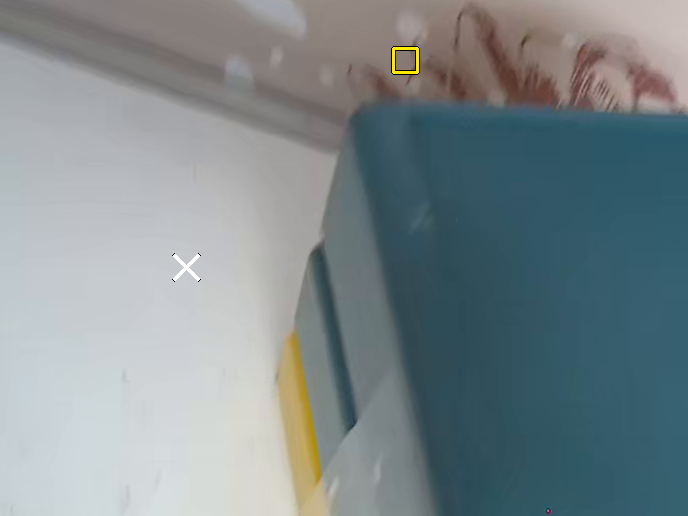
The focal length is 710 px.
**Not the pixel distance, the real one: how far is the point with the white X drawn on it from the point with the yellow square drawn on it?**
It's about 18.2cm.

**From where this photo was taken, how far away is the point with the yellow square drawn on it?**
48.1cm, roughly.

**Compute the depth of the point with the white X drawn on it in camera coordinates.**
Somewhere near 42.8cm.

